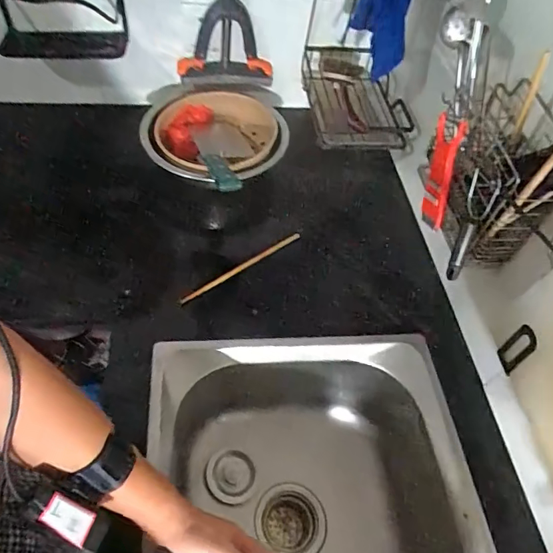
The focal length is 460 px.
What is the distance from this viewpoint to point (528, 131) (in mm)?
552

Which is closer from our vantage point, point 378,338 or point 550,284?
point 550,284

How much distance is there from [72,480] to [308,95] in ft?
2.663

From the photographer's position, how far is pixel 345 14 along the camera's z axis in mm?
893

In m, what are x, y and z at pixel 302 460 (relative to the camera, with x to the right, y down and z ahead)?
(0.040, 0.294, 0.745)

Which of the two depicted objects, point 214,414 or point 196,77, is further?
point 196,77

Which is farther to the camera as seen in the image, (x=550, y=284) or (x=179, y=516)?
(x=550, y=284)

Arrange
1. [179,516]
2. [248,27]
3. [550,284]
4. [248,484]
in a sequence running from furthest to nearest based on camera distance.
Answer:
1. [248,27]
2. [248,484]
3. [550,284]
4. [179,516]

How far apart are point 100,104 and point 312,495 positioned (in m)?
0.836

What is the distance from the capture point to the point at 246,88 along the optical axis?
0.907 meters

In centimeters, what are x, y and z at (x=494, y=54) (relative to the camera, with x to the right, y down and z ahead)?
(30.1, -30.7, 65.2)

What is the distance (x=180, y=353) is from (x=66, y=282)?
0.400m

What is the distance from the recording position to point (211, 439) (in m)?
0.746

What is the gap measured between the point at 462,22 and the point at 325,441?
0.619 m

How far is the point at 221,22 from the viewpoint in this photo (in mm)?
817

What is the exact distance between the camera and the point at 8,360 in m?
0.336

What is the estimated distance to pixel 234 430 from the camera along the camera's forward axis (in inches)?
29.63

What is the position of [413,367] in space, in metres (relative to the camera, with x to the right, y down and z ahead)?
(0.195, 0.130, 0.674)

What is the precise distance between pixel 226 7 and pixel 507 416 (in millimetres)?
796

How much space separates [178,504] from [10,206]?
0.694 metres

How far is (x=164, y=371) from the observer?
62.4cm

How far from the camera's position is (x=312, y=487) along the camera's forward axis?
734mm

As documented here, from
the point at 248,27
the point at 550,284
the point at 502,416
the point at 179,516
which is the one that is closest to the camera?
the point at 179,516
